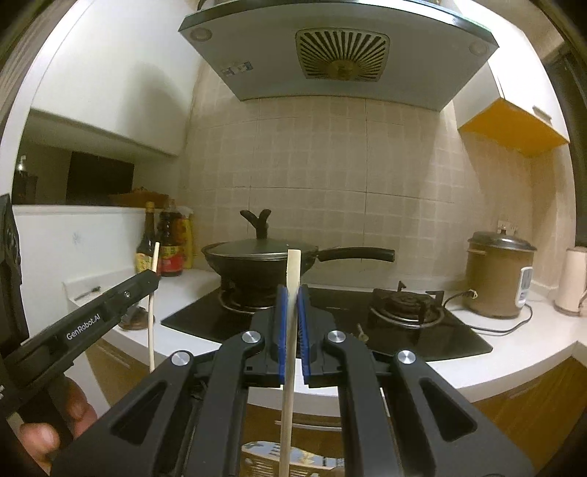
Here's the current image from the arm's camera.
Operator: Measure the straight-line distance from the spot at pixel 126,322 to the spot at pixel 128,262. In inches, please. Round it.
Robot: I'd say 16in.
Operator: Measure the straight-line distance from the spot at pixel 232,254 to the spot at pixel 129,114. In inches, please. Round it.
Robot: I'd say 26in.
Operator: Measure the straight-line distance from the spot at pixel 196,313 to the spot at pixel 445,359. In inches, please. Round it.
Robot: I'd say 21in.
Operator: Find the depth of the spot at pixel 126,322. In inches, please. Round it.
Robot: It's 14in away.
Operator: From the camera, how far is the spot at pixel 445,359, in inches? Round it.
Robot: Somewhere near 12in.
